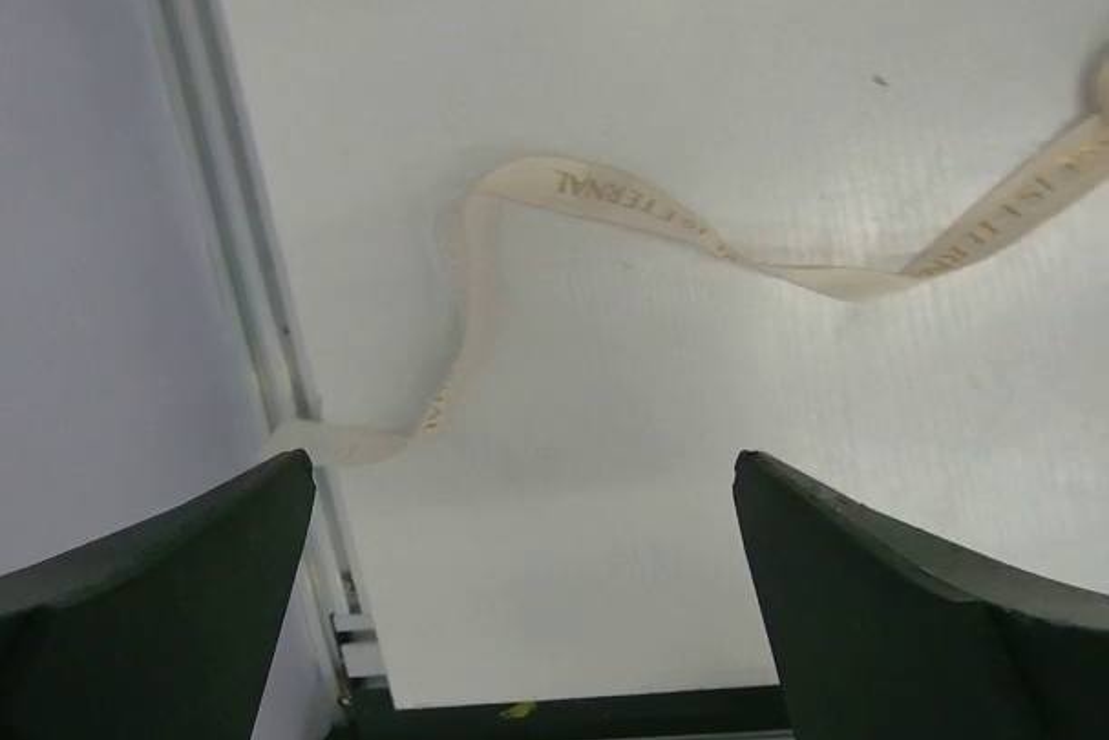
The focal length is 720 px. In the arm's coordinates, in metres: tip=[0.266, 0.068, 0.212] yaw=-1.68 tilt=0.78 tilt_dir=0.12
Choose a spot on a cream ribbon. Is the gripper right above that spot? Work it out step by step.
Cream ribbon: at (570, 187)
Spot straight below the gripper: (618, 367)
Gap right in the image ≈ -0.023 m
Gap up in the image ≈ 0.084 m
Image right, in the arm's axes = (cos(yaw), sin(yaw)) = (cos(-1.68), sin(-1.68)) = (-0.109, -0.994)
Image up, in the arm's axes = (-sin(yaw), cos(yaw)) = (0.994, -0.109)
Move = gap right · image right + gap up · image up = -0.023 · (-0.109, -0.994) + 0.084 · (0.994, -0.109) = (0.086, 0.014) m
Target = tip + move = (0.266, 0.068) + (0.086, 0.014) = (0.352, 0.082) m
Distance to move = √(0.086² + 0.014²) = 0.087 m
Lined up (within 0.02 m)? 0.087 ≥ 0.02, so no
